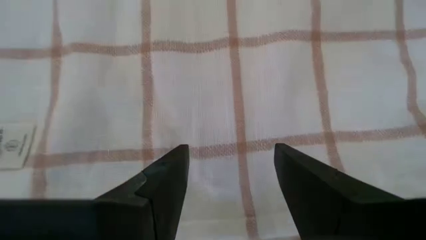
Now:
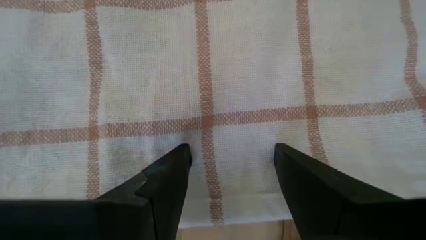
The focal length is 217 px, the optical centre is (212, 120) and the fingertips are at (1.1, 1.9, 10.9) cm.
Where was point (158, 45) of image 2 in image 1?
[200, 83]
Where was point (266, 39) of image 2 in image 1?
[288, 77]
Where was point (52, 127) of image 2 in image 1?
[113, 148]
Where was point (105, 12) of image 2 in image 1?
[157, 55]
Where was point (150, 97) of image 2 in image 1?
[194, 125]
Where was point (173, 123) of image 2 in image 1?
[214, 149]
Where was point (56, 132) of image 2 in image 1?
[116, 152]
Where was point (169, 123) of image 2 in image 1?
[211, 148]
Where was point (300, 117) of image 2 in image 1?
[320, 142]
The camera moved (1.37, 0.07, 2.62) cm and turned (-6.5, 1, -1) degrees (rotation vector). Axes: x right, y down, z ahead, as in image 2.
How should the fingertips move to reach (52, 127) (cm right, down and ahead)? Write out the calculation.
Match in image 1: (113, 148)
Lens distortion: small
With the camera's turn undone = (113, 148) rotated by (6.5, -1, 1) degrees = (109, 122)
Parallax in x = 109 - 52 = 57 px
Pixels from centre = 109 - 212 = -103 px
Depth = (focal length * move right - pixels from centre * move ahead) / parallax = (217 * 1.37 - (-103) * 2.62) / 57 = (297.29 - (-269.86)) / 57 = 567.15 / 57 = 9.9 cm
Right of the camera = (x - centre x) * depth / focal length = (52 - 212) * 9.9 / 217 = -7.3 cm
Down from the camera = (y - centre y) * depth / focal length = (127 - 120) * 9.9 / 217 = 0.3 cm
From the fingertips = (right, down, depth) - fingertips = (-7.3, 0.3, 9.9) - (1.1, 1.9, 10.9) = (-8.4, -1.6, -1.0) cm
Is that point where the fingertips would close? no
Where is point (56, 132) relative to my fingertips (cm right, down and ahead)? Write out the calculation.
Match in image 1: (116, 152)
Lens distortion: small
With the camera's turn undone = (116, 152) rotated by (6.5, -1, 1) degrees = (112, 126)
Parallax in x = 112 - 56 = 56 px
Pixels from centre = 112 - 212 = -100 px
Depth = (focal length * move right - pixels from centre * move ahead) / parallax = (217 * 1.37 - (-100) * 2.62) / 56 = (297.29 - (-262)) / 56 = 559.29 / 56 = 10.0 cm
Right of the camera = (x - centre x) * depth / focal length = (56 - 212) * 10.0 / 217 = -7.2 cm
Down from the camera = (y - centre y) * depth / focal length = (132 - 120) * 10.0 / 217 = 0.6 cm
From the fingertips = (right, down, depth) - fingertips = (-7.2, 0.6, 10.0) - (1.1, 1.9, 10.9) = (-8.3, -1.3, -0.9) cm
Is that point where the fingertips would close? no
